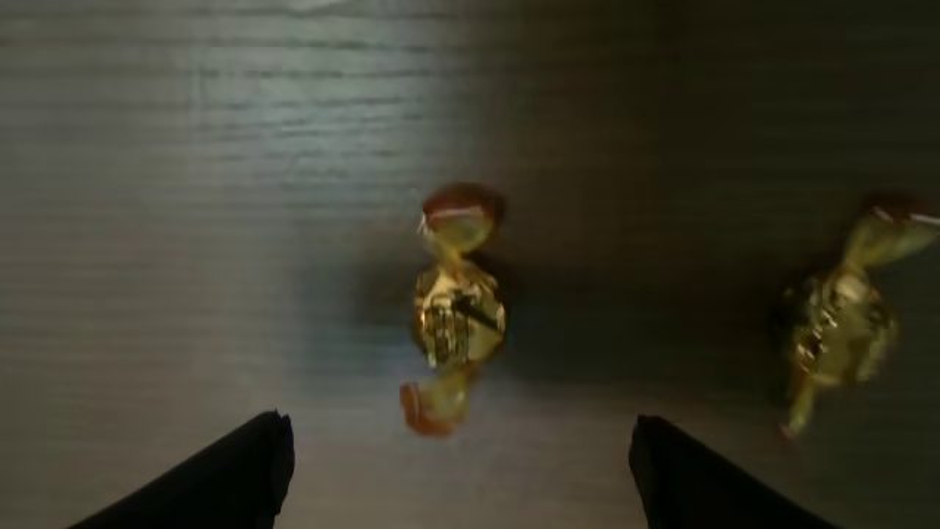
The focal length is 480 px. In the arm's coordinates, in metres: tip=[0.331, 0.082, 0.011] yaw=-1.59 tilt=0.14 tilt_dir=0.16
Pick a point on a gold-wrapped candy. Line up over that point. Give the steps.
Gold-wrapped candy: at (456, 316)
Spot straight below the gripper: (471, 375)
Error right in the picture ≈ -0.004 m
Error up in the picture ≈ 0.016 m
Picture right, in the arm's axes = (cos(yaw), sin(yaw)) = (cos(-1.59), sin(-1.59)) = (-0.019, -1.000)
Picture up, in the arm's axes = (-sin(yaw), cos(yaw)) = (1.000, -0.019)
Move = error right × picture right + error up × picture up = -0.004 × (-0.019, -1.000) + 0.016 × (1.000, -0.019) = (0.016, 0.004) m
Target = tip + move = (0.331, 0.082) + (0.016, 0.004) = (0.347, 0.086) m
Length of the move = √(0.016² + 0.004²) = 0.016 m
Lined up to begin with (within 0.02 m)? 0.016 < 0.02, so yes
